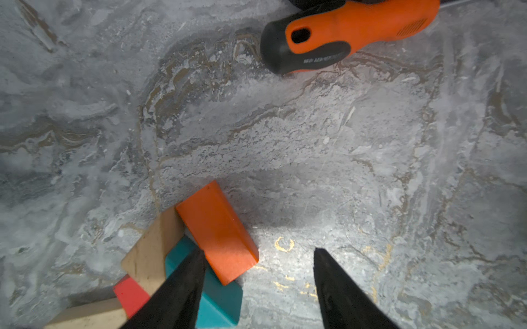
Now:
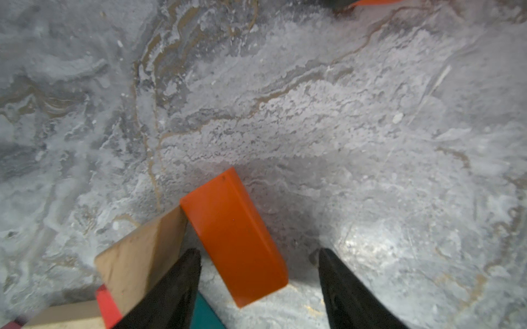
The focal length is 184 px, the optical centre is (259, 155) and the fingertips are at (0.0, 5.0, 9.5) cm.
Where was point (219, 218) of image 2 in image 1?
[207, 217]
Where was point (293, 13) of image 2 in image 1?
[254, 73]
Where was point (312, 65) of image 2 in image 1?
[268, 107]
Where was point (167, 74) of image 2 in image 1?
[165, 114]
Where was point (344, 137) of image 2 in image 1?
[293, 155]
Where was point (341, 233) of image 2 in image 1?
[296, 223]
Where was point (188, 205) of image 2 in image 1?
[183, 211]
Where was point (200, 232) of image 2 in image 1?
[193, 231]
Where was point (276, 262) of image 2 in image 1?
[251, 249]
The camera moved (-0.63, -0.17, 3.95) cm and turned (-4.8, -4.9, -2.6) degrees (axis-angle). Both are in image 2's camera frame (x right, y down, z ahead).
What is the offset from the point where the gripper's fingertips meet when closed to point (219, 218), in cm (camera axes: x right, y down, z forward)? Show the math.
In image 1: (207, 217)
Lens distortion: small
Corrected for the turn = (207, 217) rotated by (4.8, 4.9, 2.6) degrees = (222, 197)
Parallax in y = 197 - 218 = -21 px
Pixels from centre = 197 - 155 = 42 px
Depth = (focal length × move down - pixels from centre × move ahead) / parallax = (184 × (-0.17) - 42 × 3.95) / (-21) = (-31.28 - 165.9) / (-21) = -197.18 / (-21) = 9.4 cm
Right of the camera ≈ -2.1 cm
Down from the camera ≈ 3.0 cm
Offset = (right, down, depth) - fingertips = (-2.1, 3.0, 9.4) - (0.0, 5.0, 9.5) = (-2.1, -2.0, -0.1) cm
Between the fingers? no
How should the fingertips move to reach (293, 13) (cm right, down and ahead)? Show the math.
In image 1: (254, 73)
Lens distortion: small
Corrected for the turn = (254, 73) rotated by (4.8, 4.9, 2.6) degrees = (274, 54)
Parallax in y = 54 - 13 = 41 px
Pixels from centre = 54 - 155 = -101 px
Depth = (focal length × move down - pixels from centre × move ahead) / parallax = (184 × (-0.17) - (-101) × 3.95) / 41 = (-31.28 - (-398.95)) / 41 = 367.67 / 41 = 9.0 cm
Right of the camera ≈ 1.6 cm
Down from the camera ≈ -6.5 cm
Offset = (right, down, depth) - fingertips = (1.6, -6.5, 9.0) - (0.0, 5.0, 9.5) = (1.6, -11.5, -0.5) cm
Between the fingers? no
